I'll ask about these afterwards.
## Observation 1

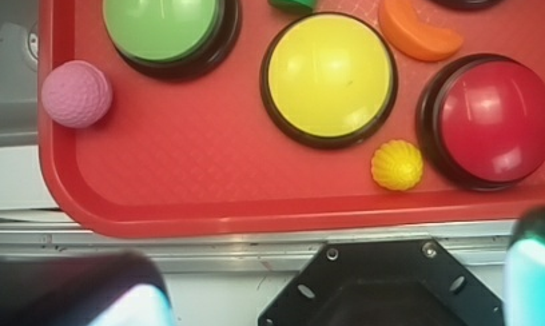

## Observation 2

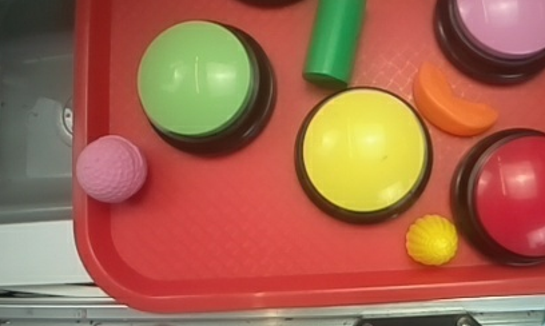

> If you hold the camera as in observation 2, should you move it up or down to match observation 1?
down
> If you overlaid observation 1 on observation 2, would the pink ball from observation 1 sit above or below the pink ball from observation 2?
above
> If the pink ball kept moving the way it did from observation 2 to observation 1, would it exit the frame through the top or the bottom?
the top
